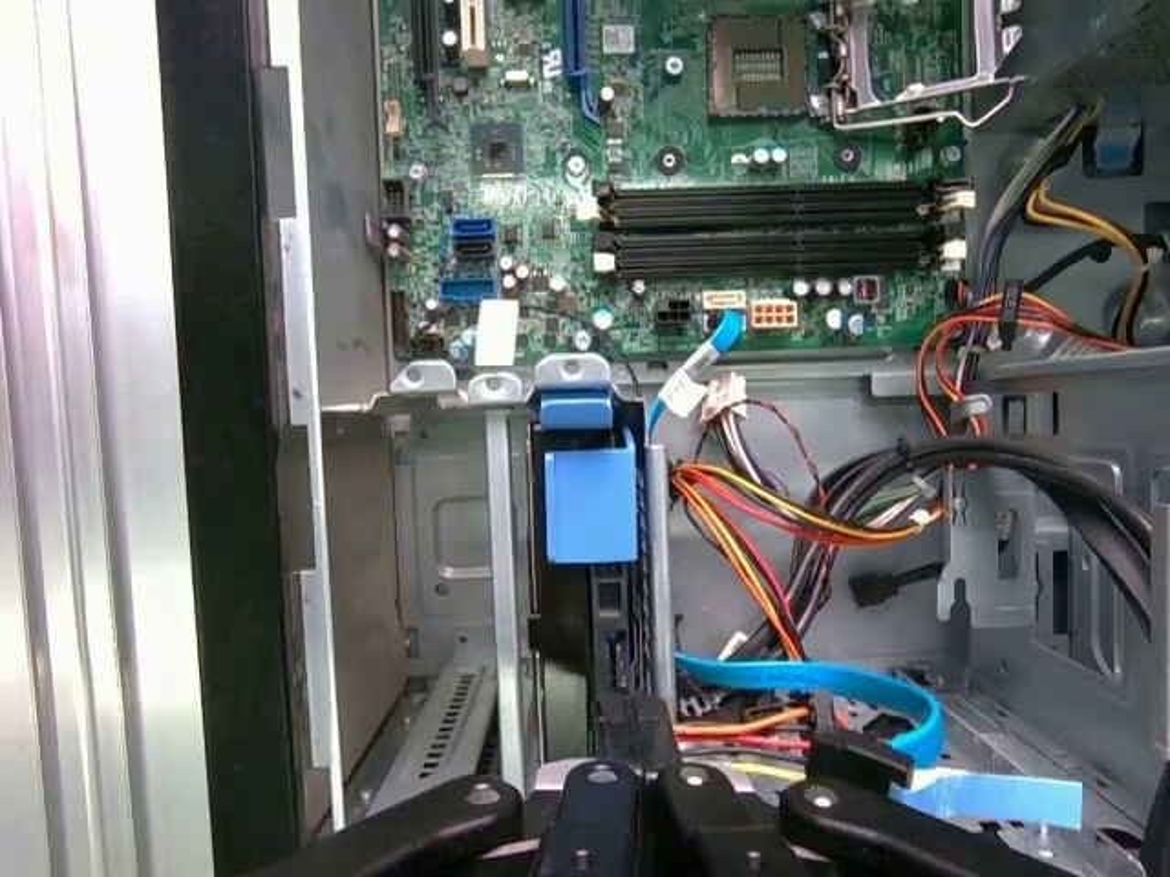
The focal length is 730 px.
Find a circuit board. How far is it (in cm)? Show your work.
Pixel: (567, 99)
Opposite edges: (384, 182), (927, 182)
Apparent size = 927 - 384 = 543 px
True size ≈ 22.3 cm
Depth = focal length * true size / apparent size = 730 * 22.3 / 543 = 30.0 cm
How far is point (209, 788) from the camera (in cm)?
15.4
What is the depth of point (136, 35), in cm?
31.5
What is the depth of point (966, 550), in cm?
26.9
